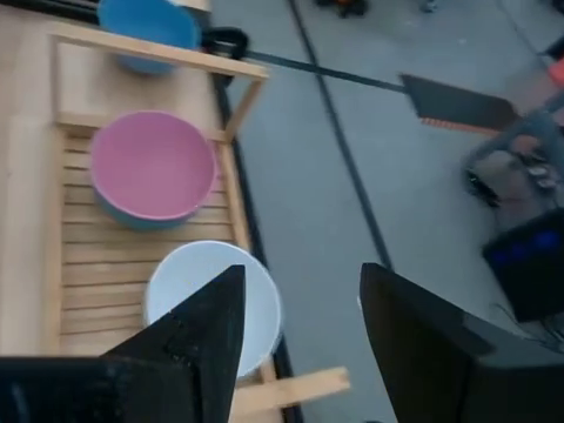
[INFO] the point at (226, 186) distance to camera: 0.58 m
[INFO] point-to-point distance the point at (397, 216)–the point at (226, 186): 1.63 m
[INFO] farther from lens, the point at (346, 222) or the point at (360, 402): the point at (346, 222)
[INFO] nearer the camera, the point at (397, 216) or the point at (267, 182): the point at (267, 182)
